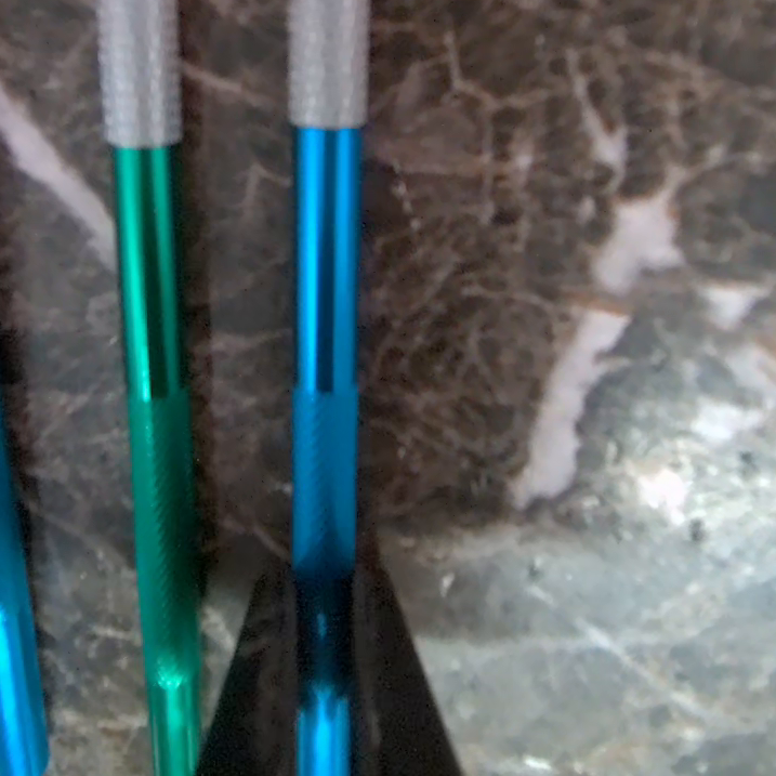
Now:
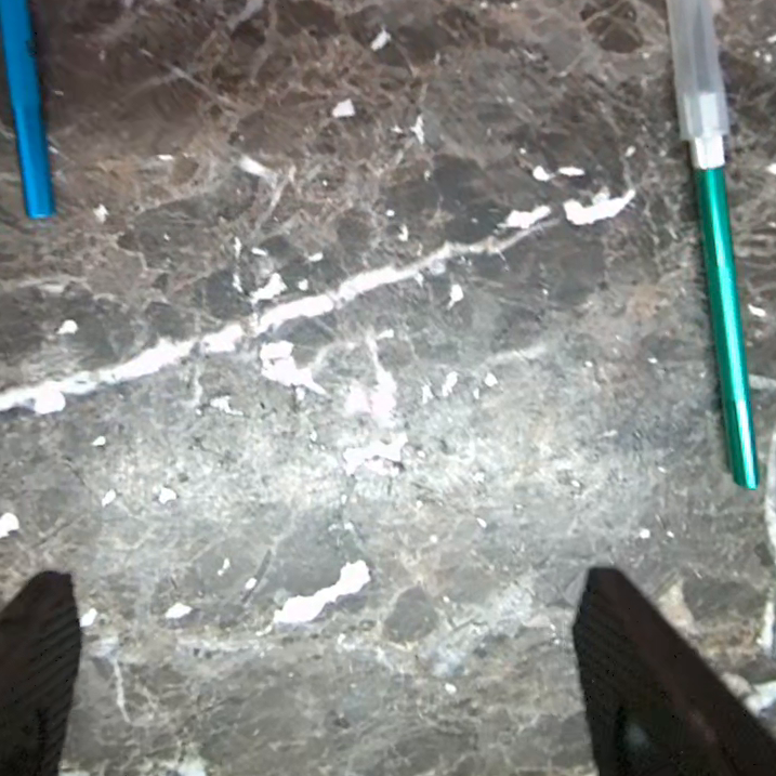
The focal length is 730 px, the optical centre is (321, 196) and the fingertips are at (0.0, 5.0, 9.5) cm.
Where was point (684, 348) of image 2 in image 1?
out of view
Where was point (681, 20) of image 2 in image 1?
out of view
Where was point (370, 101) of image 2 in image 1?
out of view
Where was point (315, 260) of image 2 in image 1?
out of view
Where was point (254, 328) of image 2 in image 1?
out of view
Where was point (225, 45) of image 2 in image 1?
[715, 613]
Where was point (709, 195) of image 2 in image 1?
out of view
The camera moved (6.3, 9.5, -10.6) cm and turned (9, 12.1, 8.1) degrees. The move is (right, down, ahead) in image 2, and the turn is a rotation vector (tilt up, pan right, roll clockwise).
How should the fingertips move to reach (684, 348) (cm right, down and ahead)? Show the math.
Same point in image 1: out of view, so can't triangulate
Depth by eye ≈ 22.1 cm
Right of the camera ≈ 11.0 cm
Down from the camera ≈ 4.3 cm
Offset = (right, down, depth) - fingertips = (11.0, 4.3, 22.1) - (0.0, 5.0, 9.5) = (11.0, -0.7, 12.6) cm
Between the fingers? no
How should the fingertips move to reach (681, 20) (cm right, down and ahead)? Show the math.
Same point in image 1: out of view, so can't triangulate
Depth by eye ≈ 20.0 cm
Right of the camera ≈ 9.9 cm
Down from the camera ≈ -4.5 cm
Offset = (right, down, depth) - fingertips = (9.9, -4.5, 20.0) - (0.0, 5.0, 9.5) = (9.9, -9.5, 10.5) cm
Between the fingers? no
